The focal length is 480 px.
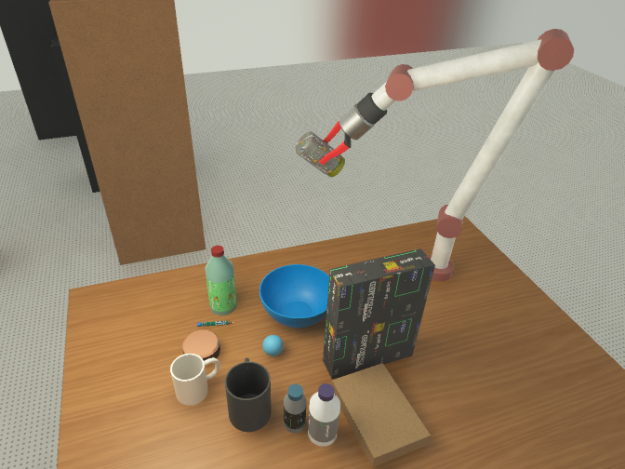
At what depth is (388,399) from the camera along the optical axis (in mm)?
1011

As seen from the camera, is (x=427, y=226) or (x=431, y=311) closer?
(x=431, y=311)

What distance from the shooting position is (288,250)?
1.444 metres

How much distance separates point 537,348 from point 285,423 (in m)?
0.641

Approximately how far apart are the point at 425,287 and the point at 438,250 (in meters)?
0.337

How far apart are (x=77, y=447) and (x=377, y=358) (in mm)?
648

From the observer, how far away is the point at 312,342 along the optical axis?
1168mm

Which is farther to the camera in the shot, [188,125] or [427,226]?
[188,125]

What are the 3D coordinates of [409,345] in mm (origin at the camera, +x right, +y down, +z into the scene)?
(223, 256, 1118)

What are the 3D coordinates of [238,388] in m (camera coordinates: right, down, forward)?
(-0.157, 0.327, 1.016)

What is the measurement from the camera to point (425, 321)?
1.239 m

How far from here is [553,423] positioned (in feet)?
3.366

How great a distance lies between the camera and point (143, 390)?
1042 mm

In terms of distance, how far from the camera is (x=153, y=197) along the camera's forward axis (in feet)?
8.039

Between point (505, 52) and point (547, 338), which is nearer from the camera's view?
point (505, 52)

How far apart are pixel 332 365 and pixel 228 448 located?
276 mm

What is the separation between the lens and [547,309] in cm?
129.2
